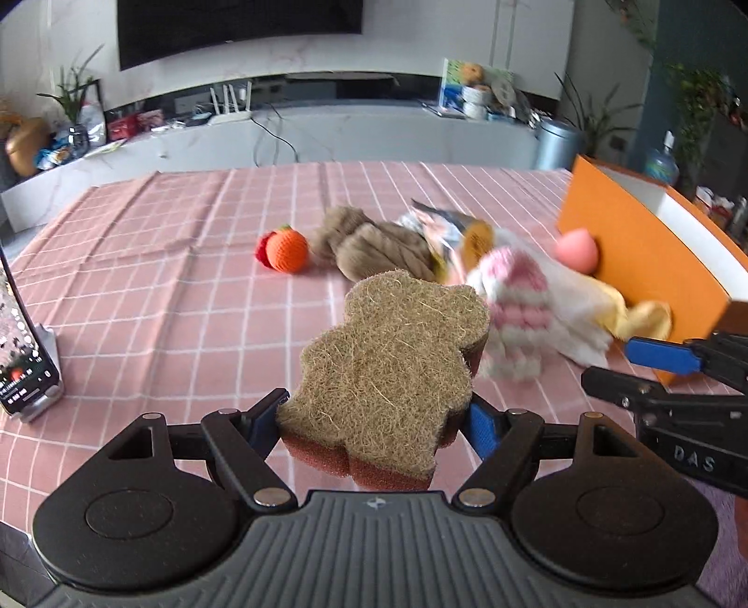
(1) One person says the pink peach-shaped sponge is left of the orange crochet fruit @ (286, 249) in the camera view; another says right. Which word did the mistaken person use: left or right?
a: right
b: left
Solution: b
(2) To fix the centring error on the pink peach-shaped sponge, should the camera be rotated left or right?
a: left
b: right
Solution: b
